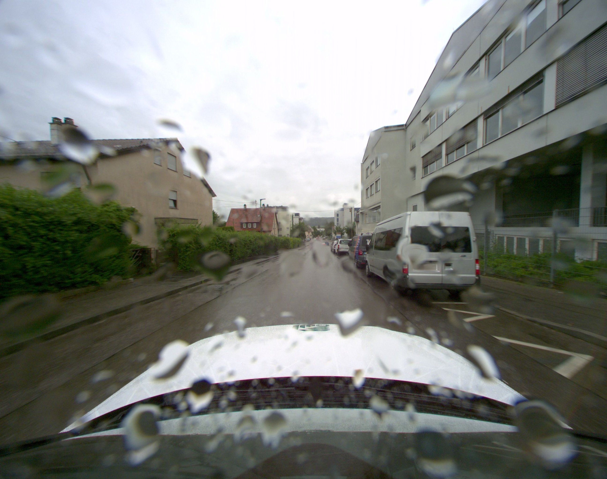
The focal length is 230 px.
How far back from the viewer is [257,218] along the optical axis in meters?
51.1

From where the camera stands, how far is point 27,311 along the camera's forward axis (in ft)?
15.5

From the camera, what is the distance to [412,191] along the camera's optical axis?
25.0 metres

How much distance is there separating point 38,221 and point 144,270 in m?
4.52

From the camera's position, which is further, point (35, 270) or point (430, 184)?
point (430, 184)

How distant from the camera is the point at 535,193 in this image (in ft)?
54.2

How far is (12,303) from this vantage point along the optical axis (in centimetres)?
481

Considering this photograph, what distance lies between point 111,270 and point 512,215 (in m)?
21.3

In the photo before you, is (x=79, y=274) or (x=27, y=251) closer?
(x=27, y=251)

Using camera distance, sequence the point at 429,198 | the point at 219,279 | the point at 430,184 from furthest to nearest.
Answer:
the point at 429,198, the point at 430,184, the point at 219,279

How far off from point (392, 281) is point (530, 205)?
57.5ft

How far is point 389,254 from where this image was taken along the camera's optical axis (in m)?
6.27

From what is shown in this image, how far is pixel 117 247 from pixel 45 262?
2.17 m

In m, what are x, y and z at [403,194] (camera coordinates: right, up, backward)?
(11.28, 5.16, -26.82)

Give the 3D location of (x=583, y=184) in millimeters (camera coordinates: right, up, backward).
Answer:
(12025, 2298, -9913)

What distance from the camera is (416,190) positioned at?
23807 mm

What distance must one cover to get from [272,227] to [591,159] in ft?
147

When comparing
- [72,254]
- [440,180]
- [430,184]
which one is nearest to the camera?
[72,254]

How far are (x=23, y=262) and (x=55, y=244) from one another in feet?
1.98

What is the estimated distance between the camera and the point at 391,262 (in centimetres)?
650

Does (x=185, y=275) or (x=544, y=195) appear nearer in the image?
(x=185, y=275)

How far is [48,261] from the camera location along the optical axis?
5.24m

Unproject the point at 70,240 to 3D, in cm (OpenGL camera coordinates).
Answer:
(-590, -6, -565)
